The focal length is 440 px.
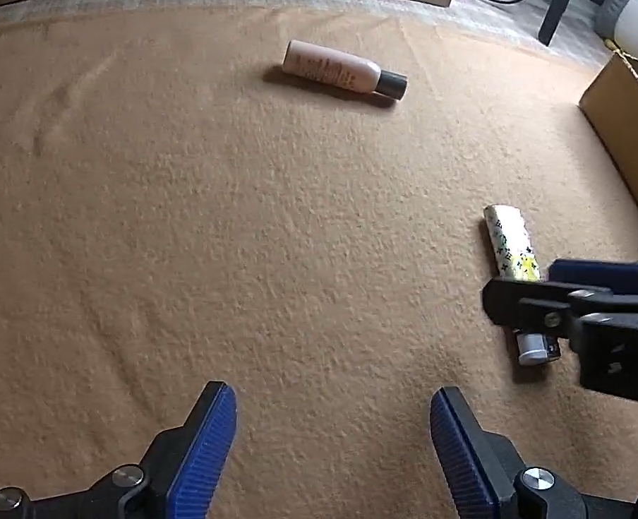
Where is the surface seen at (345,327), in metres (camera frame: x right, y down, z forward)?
(0.010, 0.027, 0.170)

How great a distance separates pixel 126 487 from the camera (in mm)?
70

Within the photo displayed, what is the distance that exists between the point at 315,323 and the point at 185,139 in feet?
0.36

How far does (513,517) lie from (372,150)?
19.0cm

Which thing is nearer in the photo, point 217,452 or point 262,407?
point 217,452

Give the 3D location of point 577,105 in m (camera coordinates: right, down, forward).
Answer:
(0.225, -0.138, 0.317)

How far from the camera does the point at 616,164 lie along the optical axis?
28.6 cm

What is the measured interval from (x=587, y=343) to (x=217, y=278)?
133 millimetres

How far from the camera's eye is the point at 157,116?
205mm

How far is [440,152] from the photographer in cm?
23.4

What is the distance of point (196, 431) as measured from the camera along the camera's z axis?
3.59 inches

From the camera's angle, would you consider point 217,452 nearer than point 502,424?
Yes

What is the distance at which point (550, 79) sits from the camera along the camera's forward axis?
1.071ft

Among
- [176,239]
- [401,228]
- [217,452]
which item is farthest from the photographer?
[401,228]

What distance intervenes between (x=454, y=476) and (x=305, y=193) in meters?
0.14

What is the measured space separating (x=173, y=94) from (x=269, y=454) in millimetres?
185

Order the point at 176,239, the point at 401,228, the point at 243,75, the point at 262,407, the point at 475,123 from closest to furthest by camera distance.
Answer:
the point at 262,407, the point at 176,239, the point at 401,228, the point at 243,75, the point at 475,123

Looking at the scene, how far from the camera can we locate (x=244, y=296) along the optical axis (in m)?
0.17

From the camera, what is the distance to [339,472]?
0.14 meters

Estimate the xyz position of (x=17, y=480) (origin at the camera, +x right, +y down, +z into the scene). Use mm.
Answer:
(-108, 77, 112)

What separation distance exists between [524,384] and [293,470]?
0.11m

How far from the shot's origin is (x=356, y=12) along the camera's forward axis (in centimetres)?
30.4

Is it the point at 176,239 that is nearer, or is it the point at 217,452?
the point at 217,452
